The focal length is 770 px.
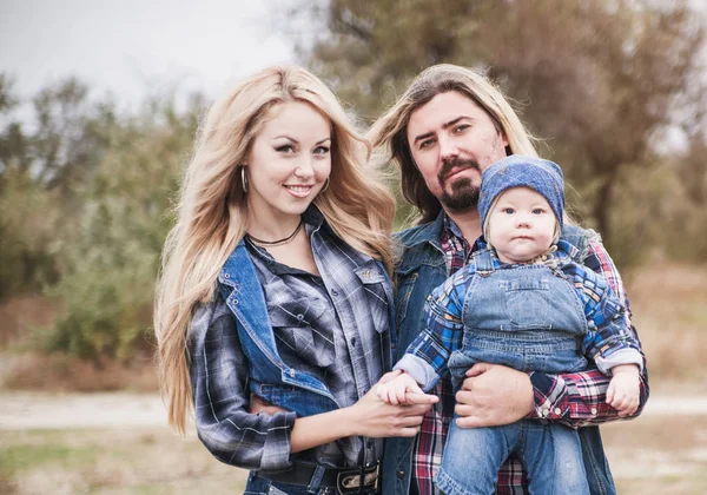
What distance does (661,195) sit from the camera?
2144 centimetres

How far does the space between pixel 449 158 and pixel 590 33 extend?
44.3ft

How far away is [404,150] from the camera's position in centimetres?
376

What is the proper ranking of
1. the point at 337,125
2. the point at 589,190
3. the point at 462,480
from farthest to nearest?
the point at 589,190
the point at 337,125
the point at 462,480

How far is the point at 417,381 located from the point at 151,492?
15.2ft

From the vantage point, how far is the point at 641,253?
17.7m

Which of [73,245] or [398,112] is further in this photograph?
[73,245]

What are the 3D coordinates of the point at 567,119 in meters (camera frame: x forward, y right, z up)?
(15.74, 4.37, 2.61)

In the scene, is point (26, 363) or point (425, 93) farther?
point (26, 363)

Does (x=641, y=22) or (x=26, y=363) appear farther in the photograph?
(x=641, y=22)

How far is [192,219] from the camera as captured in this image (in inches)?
122

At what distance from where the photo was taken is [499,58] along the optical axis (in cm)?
1462

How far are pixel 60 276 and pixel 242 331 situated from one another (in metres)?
11.4

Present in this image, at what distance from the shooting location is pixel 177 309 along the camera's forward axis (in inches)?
113

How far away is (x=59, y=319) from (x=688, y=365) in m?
9.25

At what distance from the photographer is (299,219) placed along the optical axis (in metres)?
3.22

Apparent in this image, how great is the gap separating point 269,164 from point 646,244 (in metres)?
16.8

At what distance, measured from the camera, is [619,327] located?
2.68 metres

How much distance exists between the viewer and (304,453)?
9.27 ft

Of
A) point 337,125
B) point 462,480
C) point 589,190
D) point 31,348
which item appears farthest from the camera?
point 589,190

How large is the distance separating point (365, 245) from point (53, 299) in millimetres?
10295

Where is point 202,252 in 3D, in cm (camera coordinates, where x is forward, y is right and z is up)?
(300, -59, -2)

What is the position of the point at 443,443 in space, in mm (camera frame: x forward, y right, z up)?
(2965, 347, -754)
